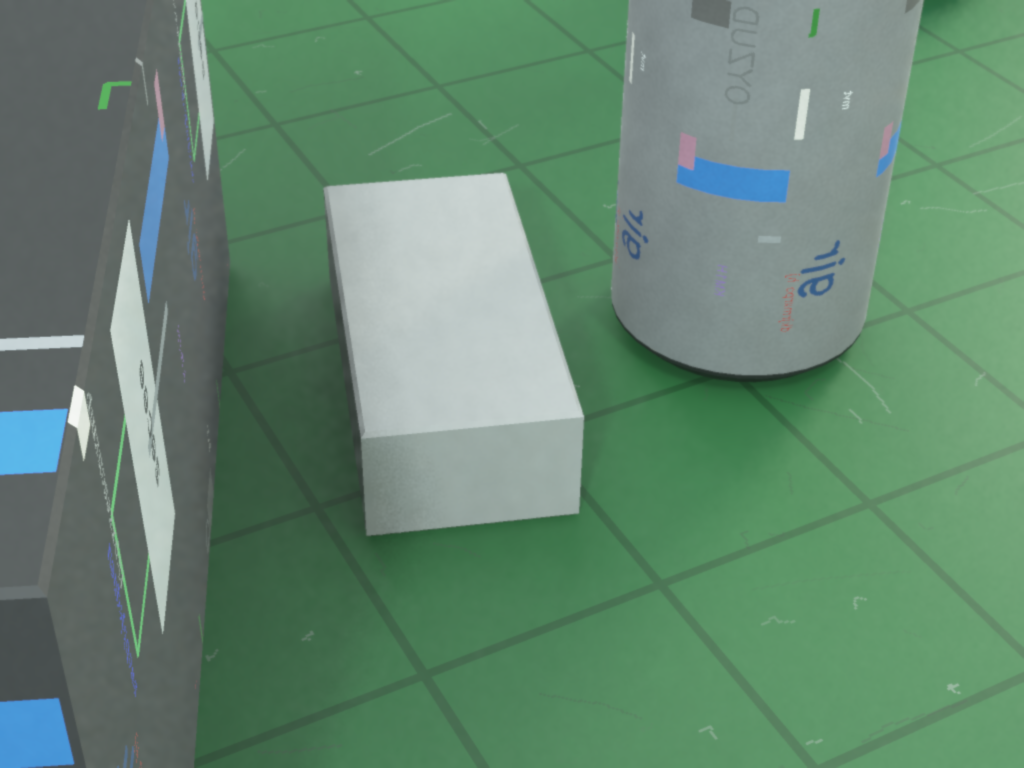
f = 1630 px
Question: need distance the spot at pixel (120, 384) to the box seen at (449, 357)
Answer: roughly 103 mm

Question: The box seen at (449, 357): less than 130 mm from camera? Reply YES or NO.
Answer: NO

Question: How far from the camera would you say the spot at pixel (353, 237) is?
Answer: roughly 323 mm

Question: How far from the spot at pixel (32, 473) is the spot at pixel (353, 237)?
Answer: roughly 169 mm

Question: Work out how far the spot at pixel (337, 7) is from the spot at pixel (741, 564).
Answer: roughly 240 mm

Question: What's the camera's distance to the spot at pixel (741, 564)?
Answer: roughly 286 mm

Question: Distance of the spot at pixel (62, 401) from the lens?
Answer: roughly 168 mm

